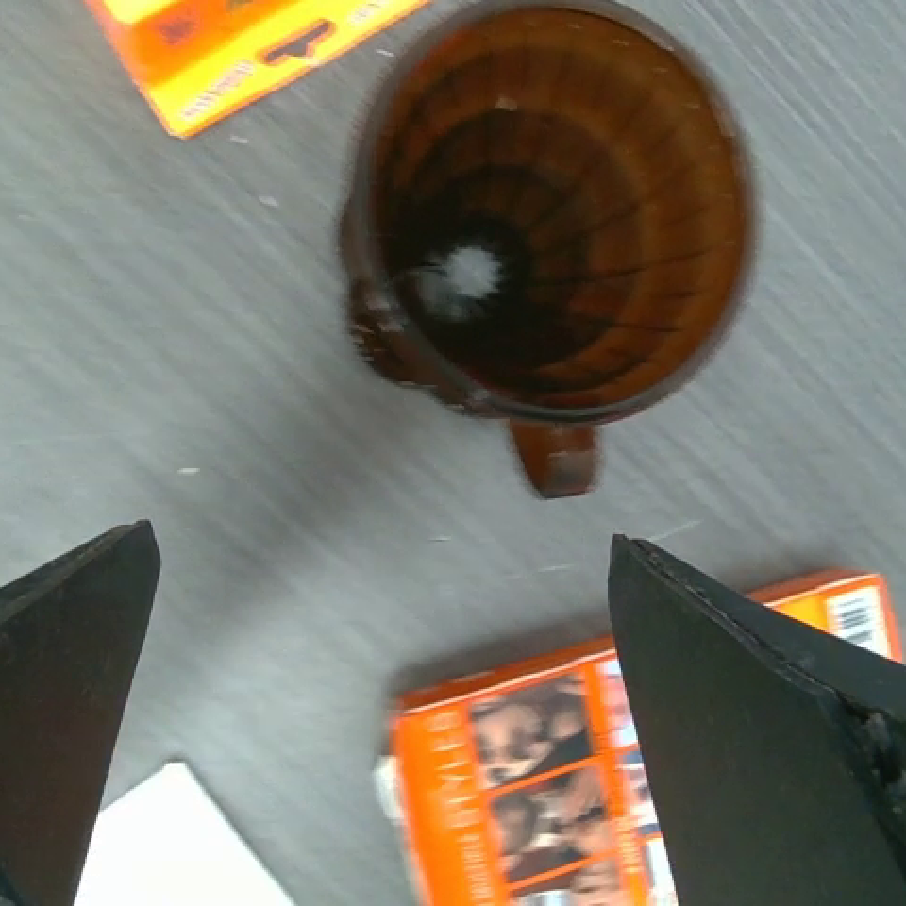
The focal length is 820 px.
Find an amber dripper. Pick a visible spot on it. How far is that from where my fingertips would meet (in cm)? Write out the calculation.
Where the fingertips would meet: pixel (376, 548), depth ≈ 14.9 cm
Amber dripper: pixel (553, 208), depth ≈ 25.2 cm
Forward = object depth - fingertip depth = 25.2 - 14.9 = 10.3 cm
Right of the fingertips ≈ 5.3 cm
Down from the fingertips ≈ -9.3 cm
Total distance = √(forward² + right² + down²) = √(10.3² + 5.3² + (-9.3)²) = 14.9 cm
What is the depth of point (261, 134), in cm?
26.5
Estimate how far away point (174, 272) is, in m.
0.261
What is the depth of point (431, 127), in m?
0.213
